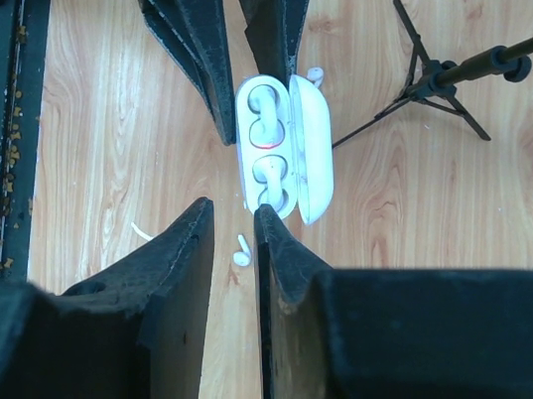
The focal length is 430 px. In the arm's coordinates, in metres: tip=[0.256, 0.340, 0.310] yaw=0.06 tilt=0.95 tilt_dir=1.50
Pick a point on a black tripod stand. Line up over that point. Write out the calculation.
Black tripod stand: at (506, 62)
Going straight down, the gripper lands at: (200, 193)
Offset right in the image ~ 0.218 m
Offset up in the image ~ 0.097 m
Image right, in the arm's axes = (cos(yaw), sin(yaw)) = (cos(0.06), sin(0.06)) = (0.998, 0.060)
Image up, in the arm's axes = (-sin(yaw), cos(yaw)) = (-0.060, 0.998)
Move = offset right * image right + offset up * image up = 0.218 * (0.998, 0.060) + 0.097 * (-0.060, 0.998) = (0.212, 0.110) m
Goal = tip + move = (0.256, 0.340) + (0.212, 0.110) = (0.468, 0.450) m
Distance to move = sqrt(0.212**2 + 0.110**2) = 0.239 m
Lined up before moving (within 0.02 m)? 0.239 >= 0.02, so no
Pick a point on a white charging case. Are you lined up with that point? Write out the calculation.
White charging case: at (302, 153)
Going straight down, the gripper lands at: (200, 193)
Offset right in the image ~ 0.031 m
Offset up in the image ~ 0.021 m
Image right, in the arm's axes = (cos(yaw), sin(yaw)) = (cos(0.06), sin(0.06)) = (0.998, 0.060)
Image up, in the arm's axes = (-sin(yaw), cos(yaw)) = (-0.060, 0.998)
Move = offset right * image right + offset up * image up = 0.031 * (0.998, 0.060) + 0.021 * (-0.060, 0.998) = (0.030, 0.023) m
Goal = tip + move = (0.256, 0.340) + (0.030, 0.023) = (0.286, 0.363) m
Distance to move = sqrt(0.030**2 + 0.023**2) = 0.038 m
Lined up (within 0.02 m)? 0.038 >= 0.02, so no
